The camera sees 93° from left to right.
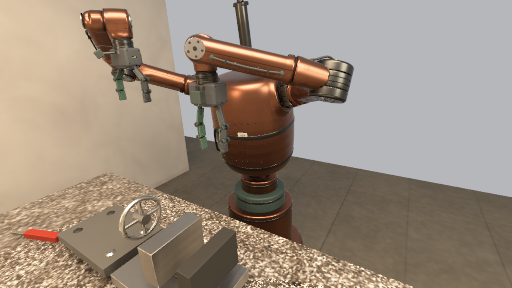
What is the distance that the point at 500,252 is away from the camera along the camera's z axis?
1.571 metres

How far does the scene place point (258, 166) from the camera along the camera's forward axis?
3.757 ft

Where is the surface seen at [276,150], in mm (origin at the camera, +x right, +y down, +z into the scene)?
(95, 30, 1120)

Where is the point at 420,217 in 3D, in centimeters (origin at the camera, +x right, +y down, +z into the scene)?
(131.1, 58.6, 193.0)

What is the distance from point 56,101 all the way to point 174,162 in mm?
1220

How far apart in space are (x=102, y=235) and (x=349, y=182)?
227.9 centimetres

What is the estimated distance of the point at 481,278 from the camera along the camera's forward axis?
1.398 meters

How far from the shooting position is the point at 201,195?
2.359 m

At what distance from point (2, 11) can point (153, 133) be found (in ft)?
4.226

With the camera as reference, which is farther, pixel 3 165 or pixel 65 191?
pixel 3 165

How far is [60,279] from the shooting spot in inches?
24.88

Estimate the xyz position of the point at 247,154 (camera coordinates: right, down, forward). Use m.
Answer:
(-0.039, 0.048, 1.115)

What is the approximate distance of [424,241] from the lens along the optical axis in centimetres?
168.5

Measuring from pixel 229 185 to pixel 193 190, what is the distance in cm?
36.6

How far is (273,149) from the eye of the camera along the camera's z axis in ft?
3.640

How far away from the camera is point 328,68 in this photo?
0.596m

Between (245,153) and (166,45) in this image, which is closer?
(245,153)

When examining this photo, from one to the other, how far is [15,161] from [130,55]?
56.37 inches

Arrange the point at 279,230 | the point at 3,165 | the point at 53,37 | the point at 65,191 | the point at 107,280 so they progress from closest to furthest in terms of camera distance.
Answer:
the point at 107,280, the point at 65,191, the point at 279,230, the point at 3,165, the point at 53,37

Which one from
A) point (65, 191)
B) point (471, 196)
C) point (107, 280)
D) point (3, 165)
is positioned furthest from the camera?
point (471, 196)

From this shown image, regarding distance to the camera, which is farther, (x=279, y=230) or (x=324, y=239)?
(x=324, y=239)

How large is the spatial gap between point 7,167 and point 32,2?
105.8cm

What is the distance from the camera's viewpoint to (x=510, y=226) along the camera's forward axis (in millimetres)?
1796
